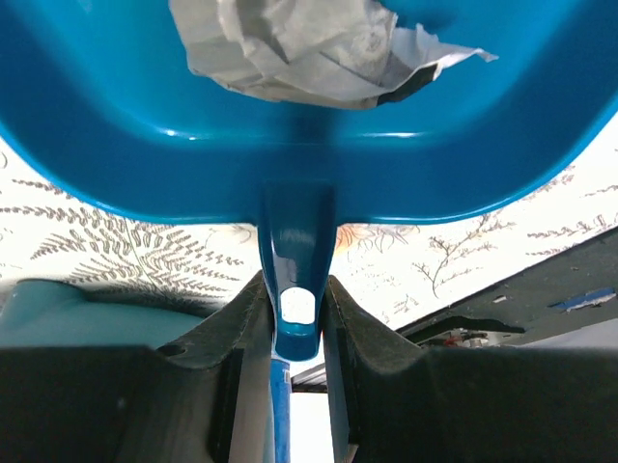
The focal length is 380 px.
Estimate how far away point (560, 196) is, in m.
0.131
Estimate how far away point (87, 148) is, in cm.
8.9
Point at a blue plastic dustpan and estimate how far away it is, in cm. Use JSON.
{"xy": [106, 111], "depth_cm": 9.4}
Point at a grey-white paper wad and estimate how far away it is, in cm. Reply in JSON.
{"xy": [338, 53], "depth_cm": 7.3}
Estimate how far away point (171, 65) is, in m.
0.089
